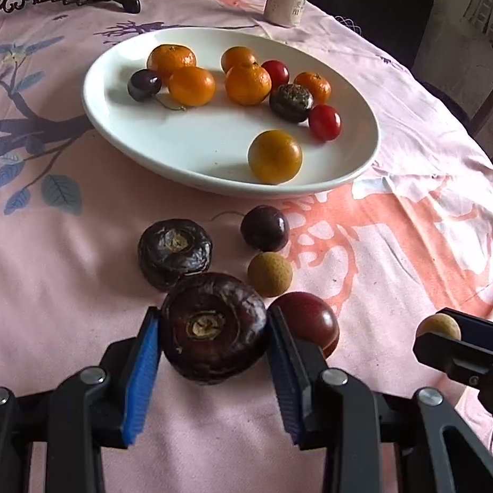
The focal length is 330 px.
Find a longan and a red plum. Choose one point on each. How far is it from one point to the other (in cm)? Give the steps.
Longan: at (269, 273), depth ≈ 16.9 cm
Red plum: at (311, 322), depth ≈ 13.9 cm
Gap across the image ≈ 2.4 cm
Depth gap = 16.9 − 13.9 = 3.0 cm
Distance = √(gap across the image² + depth gap²) = √(2.4² + 3.0²) = 3.8 cm
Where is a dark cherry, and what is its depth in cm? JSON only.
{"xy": [264, 227], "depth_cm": 17.9}
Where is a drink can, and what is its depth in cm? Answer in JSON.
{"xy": [287, 0], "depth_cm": 42.8}
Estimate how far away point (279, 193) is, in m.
0.185
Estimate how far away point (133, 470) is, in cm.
11.7
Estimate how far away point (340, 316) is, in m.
0.180
